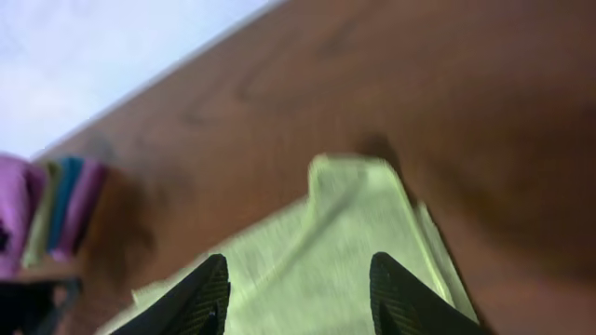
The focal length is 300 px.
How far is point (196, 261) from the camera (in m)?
0.282
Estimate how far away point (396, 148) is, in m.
0.202
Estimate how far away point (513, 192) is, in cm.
15.7
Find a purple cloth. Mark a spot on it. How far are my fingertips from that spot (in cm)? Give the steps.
Where the fingertips would meet: pixel (294, 277), depth ≈ 9.5 cm
Purple cloth: pixel (89, 182), depth ≈ 43.8 cm
Forward = object depth - fingertip depth = 43.8 - 9.5 = 34.3 cm
Right of the fingertips ≈ -30.0 cm
Down from the fingertips ≈ -1.0 cm
Total distance = √(forward² + right² + down²) = √(34.3² + (-30.0)² + (-1.0)²) = 45.6 cm
